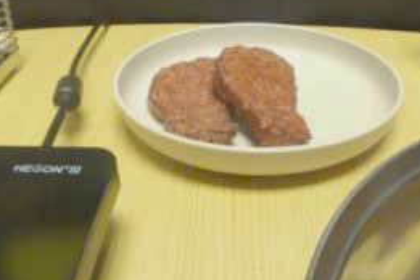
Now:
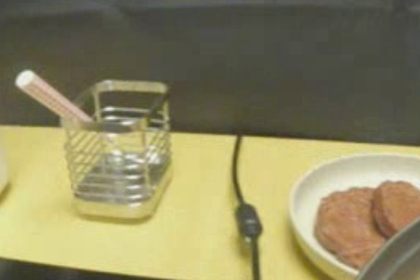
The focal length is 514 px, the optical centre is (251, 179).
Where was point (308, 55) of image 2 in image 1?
out of view
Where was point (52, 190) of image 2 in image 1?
out of view
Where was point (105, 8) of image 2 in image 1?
out of view
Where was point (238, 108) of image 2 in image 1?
out of view
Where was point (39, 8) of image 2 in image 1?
out of view
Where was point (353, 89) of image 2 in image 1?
out of view
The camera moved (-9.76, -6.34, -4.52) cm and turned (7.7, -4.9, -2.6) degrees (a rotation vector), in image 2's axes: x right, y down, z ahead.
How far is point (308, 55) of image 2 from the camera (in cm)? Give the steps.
Same point in image 1: out of view, so can't triangulate
Depth by eye ≈ 58.6 cm
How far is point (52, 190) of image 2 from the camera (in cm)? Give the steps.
Same point in image 1: out of view, so can't triangulate
Depth by eye ≈ 50.5 cm
